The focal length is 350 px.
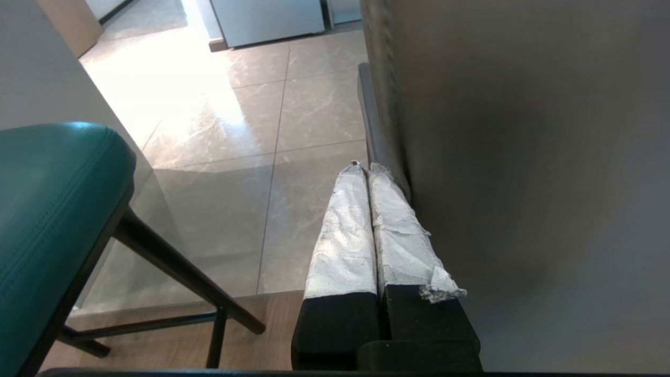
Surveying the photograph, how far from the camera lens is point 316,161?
52.37 inches

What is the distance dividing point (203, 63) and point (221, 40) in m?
0.21

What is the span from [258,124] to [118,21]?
2731mm

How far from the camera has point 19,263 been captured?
28.5cm

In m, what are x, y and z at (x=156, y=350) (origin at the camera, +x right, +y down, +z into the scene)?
(-0.460, 0.419, 0.875)

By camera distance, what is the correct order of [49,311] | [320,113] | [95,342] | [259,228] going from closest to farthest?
[49,311]
[95,342]
[259,228]
[320,113]

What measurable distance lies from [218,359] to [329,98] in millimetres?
1259

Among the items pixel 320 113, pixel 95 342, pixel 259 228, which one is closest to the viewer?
pixel 95 342

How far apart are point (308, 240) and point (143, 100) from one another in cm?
148.1

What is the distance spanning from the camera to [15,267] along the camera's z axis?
0.28m

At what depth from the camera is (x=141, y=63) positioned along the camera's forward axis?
2364 mm

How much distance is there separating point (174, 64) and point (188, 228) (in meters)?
1.54

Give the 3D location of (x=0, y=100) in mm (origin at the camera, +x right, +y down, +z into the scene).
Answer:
(-819, -214, 839)

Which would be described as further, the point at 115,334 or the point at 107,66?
the point at 107,66

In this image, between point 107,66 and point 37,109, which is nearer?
point 37,109

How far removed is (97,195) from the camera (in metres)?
0.36

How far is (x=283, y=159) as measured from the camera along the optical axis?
53.73 inches

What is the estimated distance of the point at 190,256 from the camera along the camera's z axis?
42.41 inches

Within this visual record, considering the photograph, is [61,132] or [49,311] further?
[61,132]

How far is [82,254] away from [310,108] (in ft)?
4.45

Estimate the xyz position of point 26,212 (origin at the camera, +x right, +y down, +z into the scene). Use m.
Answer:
(-0.288, 0.022, 0.317)

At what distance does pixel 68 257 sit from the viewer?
12.55 inches

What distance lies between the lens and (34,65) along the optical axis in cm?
94.3
